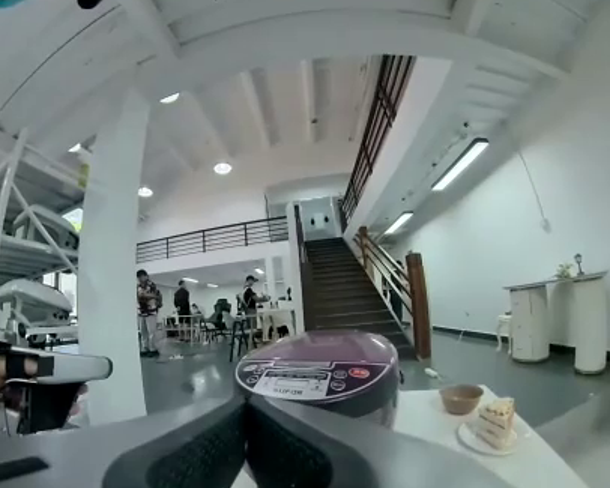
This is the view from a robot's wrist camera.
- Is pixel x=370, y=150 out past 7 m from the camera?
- No.
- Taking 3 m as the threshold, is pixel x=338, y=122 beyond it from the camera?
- Yes.
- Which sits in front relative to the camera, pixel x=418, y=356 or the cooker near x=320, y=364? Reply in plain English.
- Checking pixel x=418, y=356 against the cooker near x=320, y=364, the one with less depth is the cooker near x=320, y=364.
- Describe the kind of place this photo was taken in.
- a large indoor workspace with an upper level
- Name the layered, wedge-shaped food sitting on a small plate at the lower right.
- a slice of cake
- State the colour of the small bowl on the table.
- The small bowl is brown.
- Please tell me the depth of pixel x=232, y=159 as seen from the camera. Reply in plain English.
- Pixel x=232, y=159 appears at a camera distance of 7.78 m.
